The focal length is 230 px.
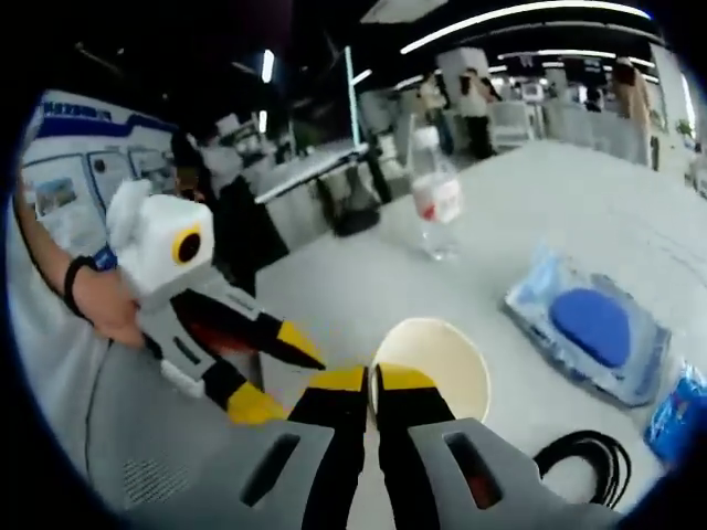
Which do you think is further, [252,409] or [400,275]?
[400,275]

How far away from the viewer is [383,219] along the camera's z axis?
0.48 metres

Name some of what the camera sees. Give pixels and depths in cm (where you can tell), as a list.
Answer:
- small blue pouch (681, 414)
- blue packet (595, 327)
- black cable (580, 458)
- cup (442, 370): 10.8 cm
- clear water bottle (436, 199)

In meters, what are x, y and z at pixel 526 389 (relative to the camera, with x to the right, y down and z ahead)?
(0.135, 0.107, 0.137)

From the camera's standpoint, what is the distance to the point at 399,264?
1.106ft

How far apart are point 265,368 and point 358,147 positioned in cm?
43.3

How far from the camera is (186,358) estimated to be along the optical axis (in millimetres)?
103

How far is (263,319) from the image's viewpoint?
0.17 meters

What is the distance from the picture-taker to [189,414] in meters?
0.19

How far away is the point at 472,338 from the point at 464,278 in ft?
0.29

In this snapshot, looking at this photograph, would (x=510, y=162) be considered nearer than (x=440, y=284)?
No

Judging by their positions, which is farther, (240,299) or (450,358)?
(240,299)

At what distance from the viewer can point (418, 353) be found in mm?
114

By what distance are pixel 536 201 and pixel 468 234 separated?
0.18 meters

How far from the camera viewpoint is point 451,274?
28.4 centimetres

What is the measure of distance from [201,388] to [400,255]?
0.31 metres

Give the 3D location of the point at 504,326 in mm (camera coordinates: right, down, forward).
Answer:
(140, 66, 196)

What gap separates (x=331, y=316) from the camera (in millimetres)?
292
